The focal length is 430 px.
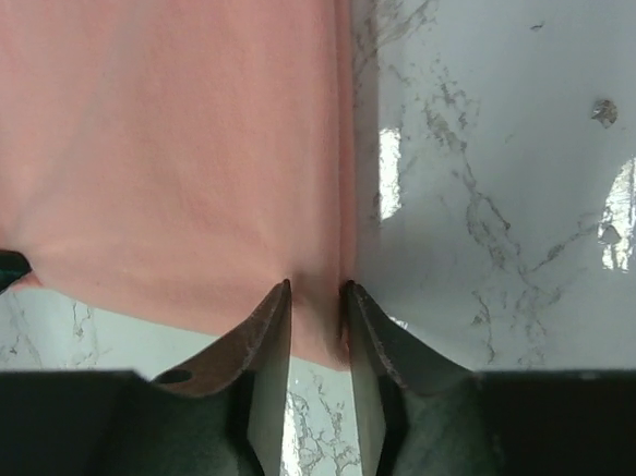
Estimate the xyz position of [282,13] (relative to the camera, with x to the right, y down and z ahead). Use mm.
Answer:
(-11, -68, 128)

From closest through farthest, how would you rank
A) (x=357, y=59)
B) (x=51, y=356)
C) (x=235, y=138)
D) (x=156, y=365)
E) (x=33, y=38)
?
(x=357, y=59)
(x=235, y=138)
(x=33, y=38)
(x=156, y=365)
(x=51, y=356)

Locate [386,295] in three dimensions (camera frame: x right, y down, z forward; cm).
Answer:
(2.4, 2.0, 14.6)

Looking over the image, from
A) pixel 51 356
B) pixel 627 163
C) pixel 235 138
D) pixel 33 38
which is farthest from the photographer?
pixel 51 356

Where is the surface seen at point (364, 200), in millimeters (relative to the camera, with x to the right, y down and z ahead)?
(15, -12, 140)

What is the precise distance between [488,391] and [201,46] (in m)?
0.148

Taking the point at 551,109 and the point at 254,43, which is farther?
the point at 254,43

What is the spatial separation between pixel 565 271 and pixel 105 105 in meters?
0.182

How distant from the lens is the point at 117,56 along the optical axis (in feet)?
0.548

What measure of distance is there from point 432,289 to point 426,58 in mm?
70

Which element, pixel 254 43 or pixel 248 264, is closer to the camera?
pixel 254 43

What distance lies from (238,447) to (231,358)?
25mm

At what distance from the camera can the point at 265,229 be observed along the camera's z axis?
0.508ft

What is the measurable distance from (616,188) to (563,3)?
1.86 inches

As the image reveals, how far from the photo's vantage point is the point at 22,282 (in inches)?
9.87

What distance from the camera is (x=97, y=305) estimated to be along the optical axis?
0.760 ft

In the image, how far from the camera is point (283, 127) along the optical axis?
13.9cm

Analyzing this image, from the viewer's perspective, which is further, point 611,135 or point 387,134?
point 387,134

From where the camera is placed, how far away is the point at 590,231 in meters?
0.111

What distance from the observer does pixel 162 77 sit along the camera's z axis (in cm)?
15.9

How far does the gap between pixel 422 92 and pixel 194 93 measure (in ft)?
0.270

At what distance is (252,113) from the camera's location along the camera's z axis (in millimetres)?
144

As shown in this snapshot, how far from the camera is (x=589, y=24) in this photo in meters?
0.098
